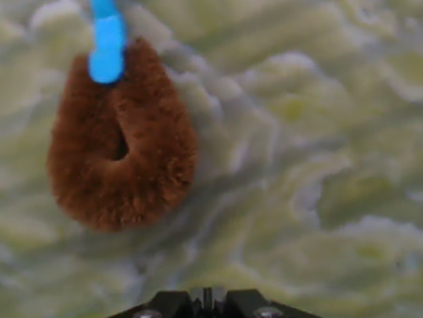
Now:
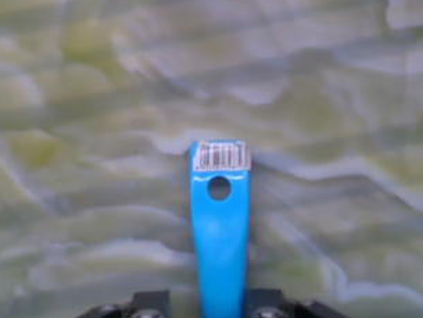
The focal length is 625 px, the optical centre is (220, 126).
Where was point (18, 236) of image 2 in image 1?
out of view
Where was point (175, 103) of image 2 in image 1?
out of view
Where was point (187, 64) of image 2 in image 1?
out of view
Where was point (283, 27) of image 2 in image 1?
out of view
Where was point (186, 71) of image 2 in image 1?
out of view
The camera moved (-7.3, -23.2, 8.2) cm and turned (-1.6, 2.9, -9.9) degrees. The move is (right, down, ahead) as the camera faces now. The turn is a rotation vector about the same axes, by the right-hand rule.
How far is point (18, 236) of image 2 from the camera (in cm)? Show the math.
Match in image 1: out of view, so can't triangulate
Estimated depth ≈ 27.1 cm
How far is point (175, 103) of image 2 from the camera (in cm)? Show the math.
Match in image 1: out of view, so can't triangulate
Estimated depth ≈ 26.7 cm
